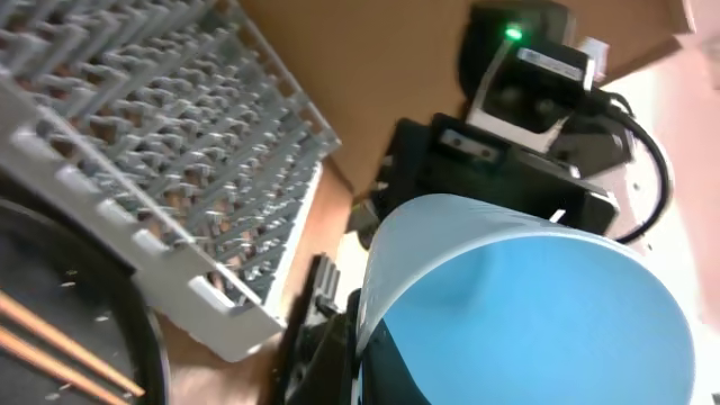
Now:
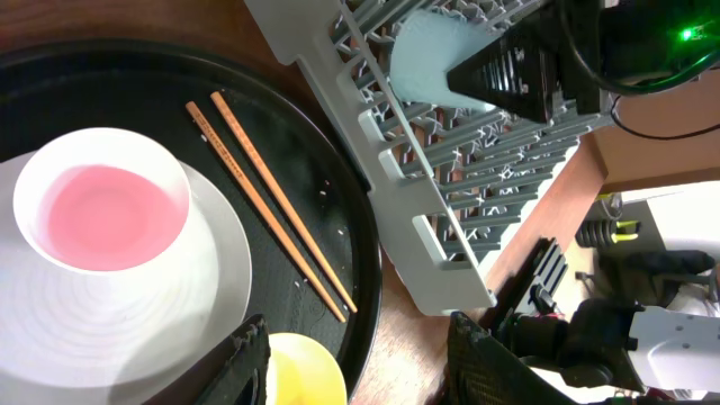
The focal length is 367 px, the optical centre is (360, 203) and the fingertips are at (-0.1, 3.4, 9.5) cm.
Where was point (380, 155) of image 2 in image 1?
[135, 236]
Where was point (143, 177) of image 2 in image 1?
out of view
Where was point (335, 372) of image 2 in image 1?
out of view
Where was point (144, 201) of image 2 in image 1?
out of view
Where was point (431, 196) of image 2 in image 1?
[198, 258]
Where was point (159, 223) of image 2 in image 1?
out of view
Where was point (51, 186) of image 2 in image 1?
out of view
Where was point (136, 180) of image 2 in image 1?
out of view
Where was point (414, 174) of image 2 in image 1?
[180, 241]
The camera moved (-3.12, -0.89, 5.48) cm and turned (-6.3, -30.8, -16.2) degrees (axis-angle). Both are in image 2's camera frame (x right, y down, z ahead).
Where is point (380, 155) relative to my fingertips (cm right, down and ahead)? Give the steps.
Same point in image 1: (135, 236)
Lens distortion: too large to triangulate
Depth by eye ≈ 34.3 cm
Right of the camera = (x - centre x) × depth / focal length = (380 - 360) × 34.3 / 367 = 1.9 cm
Down from the camera = (y - centre y) × depth / focal length = (155 - 203) × 34.3 / 367 = -4.5 cm
From the fingertips = (right, down, depth) - fingertips = (1.9, -4.5, 34.3) - (-0.1, 3.4, 9.5) = (2.0, -7.9, 24.8) cm
Between the fingers? no
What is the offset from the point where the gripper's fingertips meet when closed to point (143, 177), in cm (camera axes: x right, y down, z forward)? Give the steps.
Same point in image 1: out of view, so can't triangulate
Depth by eye ≈ 21.5 cm
Right of the camera ≈ -12.9 cm
Down from the camera ≈ -1.5 cm
From the fingertips = (right, down, depth) - fingertips = (-12.9, -1.5, 21.5) - (-0.1, 3.4, 9.5) = (-12.8, -4.9, 12.0) cm
Between the fingers? no
